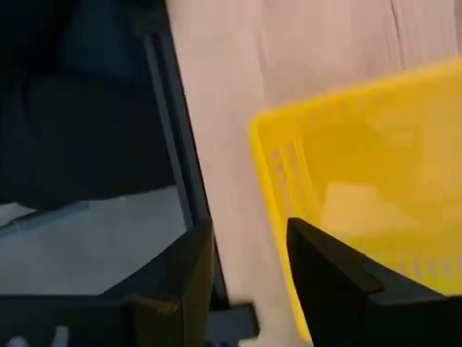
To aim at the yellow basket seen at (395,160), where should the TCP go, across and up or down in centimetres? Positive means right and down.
+8.2, -0.4
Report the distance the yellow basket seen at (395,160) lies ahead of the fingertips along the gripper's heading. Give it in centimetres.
6.6
